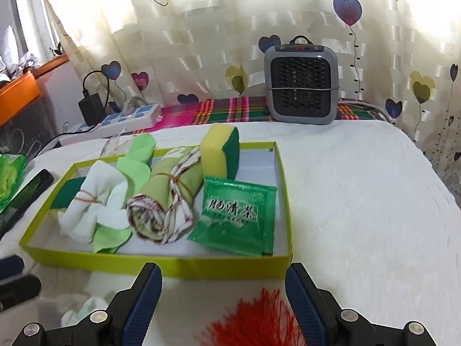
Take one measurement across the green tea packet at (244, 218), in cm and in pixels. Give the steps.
Real span ≈ 6.6 cm
Endpoints: (201, 212), (274, 223)
Span in pixels = √((274 - 201)² + (223 - 212)²) = 74 px
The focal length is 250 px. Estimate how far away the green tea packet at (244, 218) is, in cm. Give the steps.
Distance = focal length · real span / span in pixels = 250 · 6.6 / 74 = 22.3 cm
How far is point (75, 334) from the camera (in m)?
0.061
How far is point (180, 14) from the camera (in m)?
0.375
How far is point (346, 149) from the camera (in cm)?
29.1
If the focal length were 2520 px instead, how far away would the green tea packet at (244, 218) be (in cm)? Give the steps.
Distance = focal length · real span / span in pixels = 2520 · 6.6 / 74 = 224.8 cm
